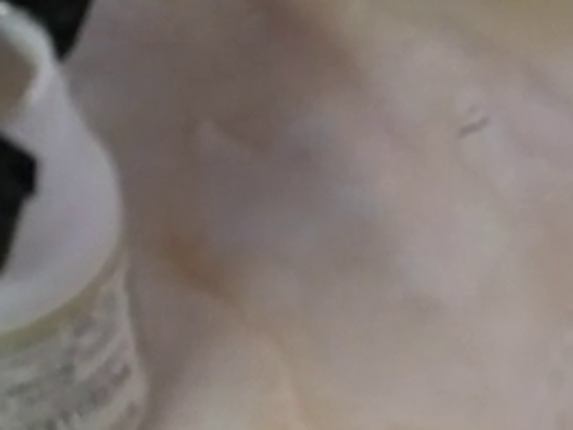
Input: What's the z-distance of pixel column 433, row 77 from the camera? No need to be exact.
Output: 0.18 m
Input: Less than 0.3 m between the lens and pixel column 176, row 289? Reply YES or NO.
Output: YES
Input: Which of pixel column 341, row 389 and pixel column 224, row 163 is at the greater distance from the camera?
Output: Pixel column 224, row 163
Input: Say which is more distant from the camera: pixel column 333, row 185 or pixel column 35, row 83.
Output: Pixel column 333, row 185
Input: Tell me the distance from the camera to pixel column 172, row 74. No need to be exact.
Output: 0.19 m
Input: Roughly how far is pixel column 172, row 74 from pixel column 176, row 289 in the actual scene? No need to be exact.
Output: 0.04 m
